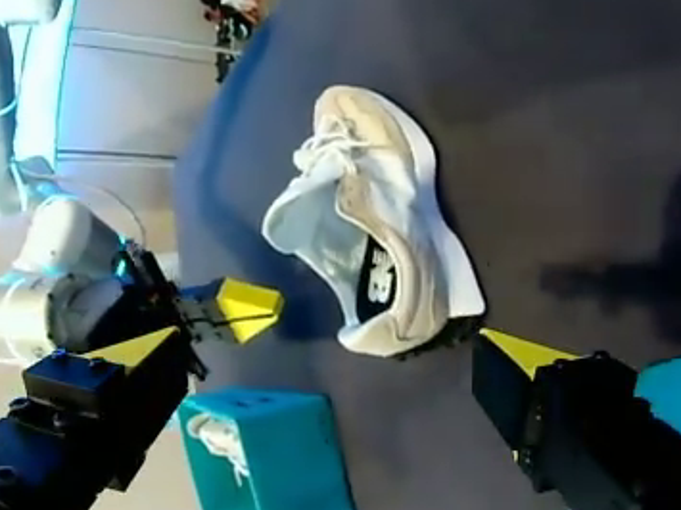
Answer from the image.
Question: Who's farther from the camera here, point 150,142 or point 392,392?
A) point 150,142
B) point 392,392
Answer: A

Question: What depth would a depth sensor at the camera report for point 219,323?
A) 0.1 m
B) 0.5 m
C) 0.3 m
D) 0.2 m
Answer: C

Question: Which is closest to the camera between point 137,162 and point 499,81?
A) point 137,162
B) point 499,81
Answer: B

Question: At what distance from the camera does point 133,96 appear?
A) 3.5 m
B) 2.1 m
C) 1.3 m
Answer: B

